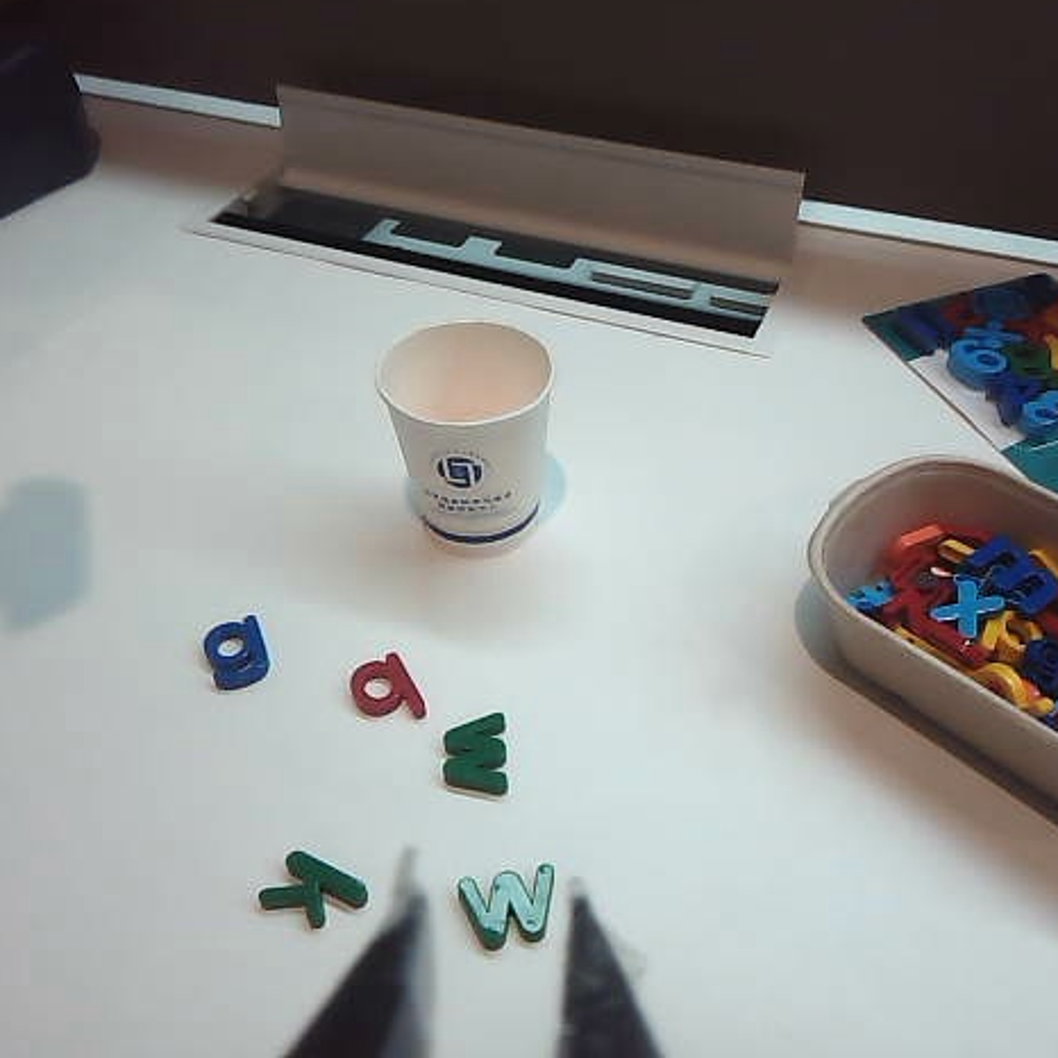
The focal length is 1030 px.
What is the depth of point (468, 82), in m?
0.69
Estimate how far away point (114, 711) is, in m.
0.40
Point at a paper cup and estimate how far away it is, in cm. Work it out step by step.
Location: (462, 387)
Edge pixels: (464, 323), (464, 546)
Size in the image = 546 - 323 = 223 px
Physical size ~ 9.7 cm
Depth = focal length * physical size / size in the image = 1030 * 9.7 / 223 = 44.8 cm
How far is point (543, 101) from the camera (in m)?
0.68
